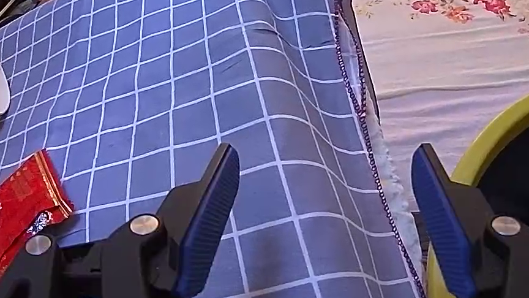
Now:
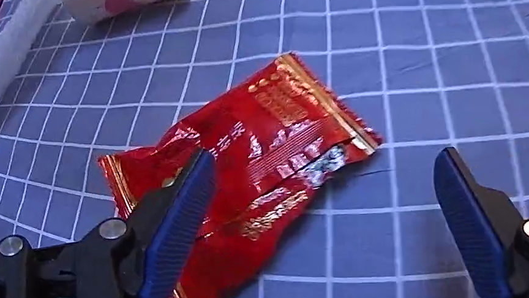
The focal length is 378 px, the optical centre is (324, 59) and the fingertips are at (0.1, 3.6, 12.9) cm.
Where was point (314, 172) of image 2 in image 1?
[31, 232]
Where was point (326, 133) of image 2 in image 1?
[40, 204]
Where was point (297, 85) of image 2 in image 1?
[34, 172]
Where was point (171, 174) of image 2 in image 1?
out of view
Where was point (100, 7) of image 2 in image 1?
out of view
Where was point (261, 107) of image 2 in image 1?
[12, 191]
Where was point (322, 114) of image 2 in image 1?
[42, 190]
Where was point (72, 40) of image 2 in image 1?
out of view
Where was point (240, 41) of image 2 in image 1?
[25, 145]
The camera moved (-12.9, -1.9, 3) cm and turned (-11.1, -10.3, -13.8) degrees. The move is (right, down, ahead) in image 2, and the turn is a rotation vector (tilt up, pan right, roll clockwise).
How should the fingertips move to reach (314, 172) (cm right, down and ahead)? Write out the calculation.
In image 1: (31, 232)
Lens distortion: too large to triangulate
Depth ≈ 13.7 cm
Right of the camera = (x − centre x) × depth / focal length = (314 − 324) × 13.7 / 378 = -0.4 cm
Down from the camera = (y − centre y) × depth / focal length = (172 − 59) × 13.7 / 378 = 4.1 cm
From the fingertips = (right, down, depth) − fingertips = (-0.4, 4.1, 13.7) − (0.1, 3.6, 12.9) = (-0.5, 0.5, 0.8) cm
Is that point where the fingertips would close? maybe
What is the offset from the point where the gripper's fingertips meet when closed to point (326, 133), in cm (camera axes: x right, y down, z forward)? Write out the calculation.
In image 1: (40, 204)
Lens distortion: too large to triangulate
Depth ≈ 14.6 cm
Right of the camera = (x − centre x) × depth / focal length = (326 − 324) × 14.6 / 378 = 0.1 cm
Down from the camera = (y − centre y) × depth / focal length = (133 − 59) × 14.6 / 378 = 2.9 cm
From the fingertips = (right, down, depth) − fingertips = (0.1, 2.9, 14.6) − (0.1, 3.6, 12.9) = (0.0, -0.7, 1.7) cm
Is that point where the fingertips would close? no
